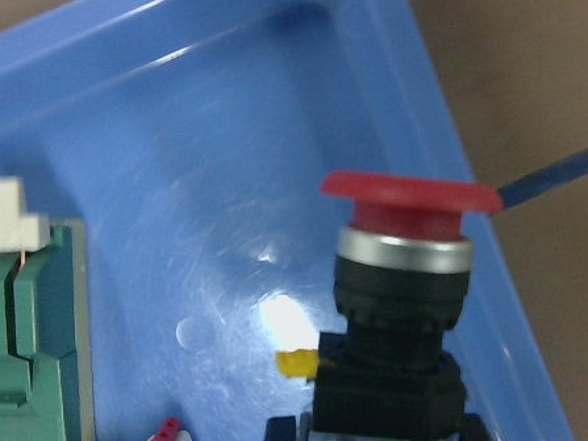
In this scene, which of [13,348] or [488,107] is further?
[488,107]

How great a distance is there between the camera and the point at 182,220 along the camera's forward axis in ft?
0.87

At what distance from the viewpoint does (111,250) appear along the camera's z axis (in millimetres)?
267

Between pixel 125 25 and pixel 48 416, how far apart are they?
0.15 meters

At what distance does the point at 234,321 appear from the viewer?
0.879ft

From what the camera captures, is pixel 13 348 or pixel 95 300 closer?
pixel 13 348

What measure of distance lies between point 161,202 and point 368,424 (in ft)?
0.55

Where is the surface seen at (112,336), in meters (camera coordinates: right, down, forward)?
(-0.079, 0.051, 0.270)

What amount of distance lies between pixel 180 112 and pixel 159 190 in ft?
0.11

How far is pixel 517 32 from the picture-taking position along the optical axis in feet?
0.84

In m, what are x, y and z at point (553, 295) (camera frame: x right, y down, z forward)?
(0.115, 0.033, 0.265)

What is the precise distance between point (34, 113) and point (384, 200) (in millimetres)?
198

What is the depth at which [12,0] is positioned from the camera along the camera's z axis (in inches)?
10.35

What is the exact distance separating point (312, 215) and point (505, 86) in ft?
0.33

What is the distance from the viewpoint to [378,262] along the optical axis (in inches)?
4.68

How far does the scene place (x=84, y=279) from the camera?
0.27 meters

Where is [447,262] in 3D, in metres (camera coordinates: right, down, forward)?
(0.030, 0.008, 0.118)

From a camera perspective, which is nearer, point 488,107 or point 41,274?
point 41,274

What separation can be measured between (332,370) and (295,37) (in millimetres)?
172

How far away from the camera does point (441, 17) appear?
0.26m

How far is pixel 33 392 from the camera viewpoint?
240mm
